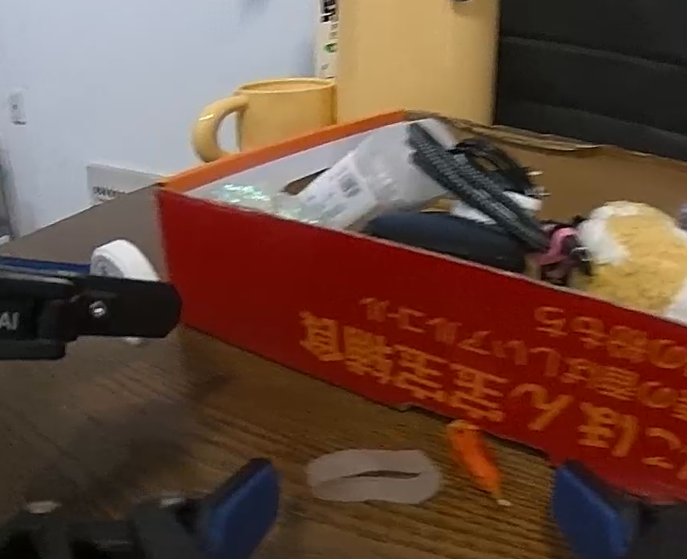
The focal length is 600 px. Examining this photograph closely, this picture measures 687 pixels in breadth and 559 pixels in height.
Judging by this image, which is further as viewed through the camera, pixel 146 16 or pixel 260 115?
pixel 146 16

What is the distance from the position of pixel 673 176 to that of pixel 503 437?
0.747 ft

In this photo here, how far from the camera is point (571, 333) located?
16.5 centimetres

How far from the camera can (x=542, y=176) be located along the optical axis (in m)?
0.379

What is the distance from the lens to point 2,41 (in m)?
1.361

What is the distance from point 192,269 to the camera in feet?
0.863

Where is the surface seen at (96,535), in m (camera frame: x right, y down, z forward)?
(-0.039, 0.038, 0.081)

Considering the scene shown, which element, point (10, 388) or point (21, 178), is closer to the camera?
point (10, 388)

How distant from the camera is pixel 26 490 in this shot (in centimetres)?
18.8

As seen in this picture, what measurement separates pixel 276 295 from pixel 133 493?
0.308 feet

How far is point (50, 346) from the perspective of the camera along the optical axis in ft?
0.423

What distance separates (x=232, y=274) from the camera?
0.248 meters

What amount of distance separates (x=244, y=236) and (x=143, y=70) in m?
0.958

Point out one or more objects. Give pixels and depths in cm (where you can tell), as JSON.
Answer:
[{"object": "box", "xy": [497, 343], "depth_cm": 18.2}, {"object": "pale ring-shaped scrap", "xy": [373, 475]}]

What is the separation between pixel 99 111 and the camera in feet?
3.848

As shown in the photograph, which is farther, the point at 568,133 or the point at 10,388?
the point at 568,133

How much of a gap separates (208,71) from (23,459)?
2.800 feet

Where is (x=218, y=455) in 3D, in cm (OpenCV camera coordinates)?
(-4.6, 6.2, 20.5)
